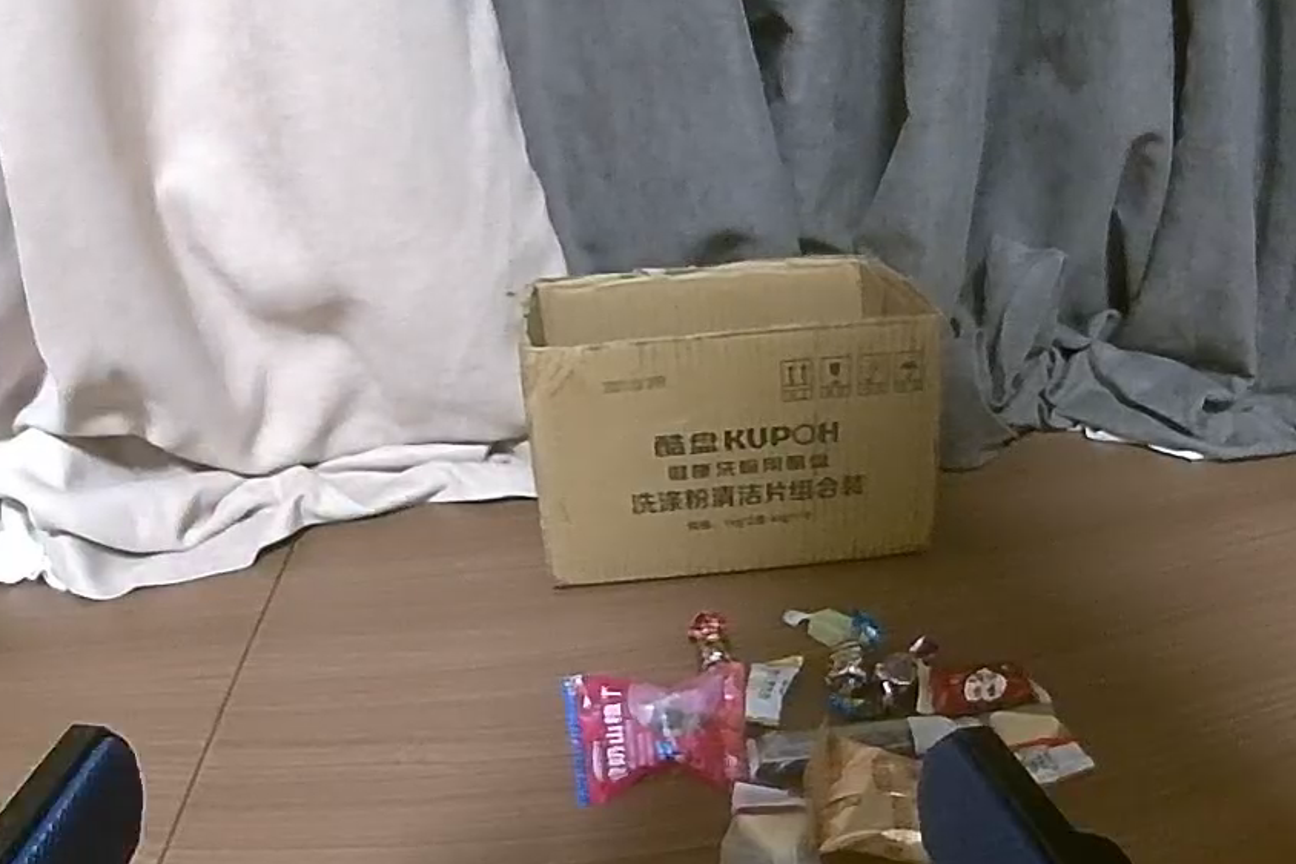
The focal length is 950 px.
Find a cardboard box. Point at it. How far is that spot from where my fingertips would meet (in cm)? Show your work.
Where the fingertips would meet: pixel (528, 703), depth ≈ 13.1 cm
Cardboard box: pixel (750, 415), depth ≈ 49.5 cm
Ahead = object depth - fingertip depth = 49.5 - 13.1 = 36.4 cm
Right of the fingertips ≈ 11.8 cm
Down from the fingertips ≈ -5.8 cm
Straight-line distance = √(ahead² + right² + down²) = √(36.4² + 11.8² + (-5.8)²) = 38.7 cm
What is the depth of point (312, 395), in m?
0.671
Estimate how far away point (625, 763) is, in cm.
38.6
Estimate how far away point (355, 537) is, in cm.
64.3
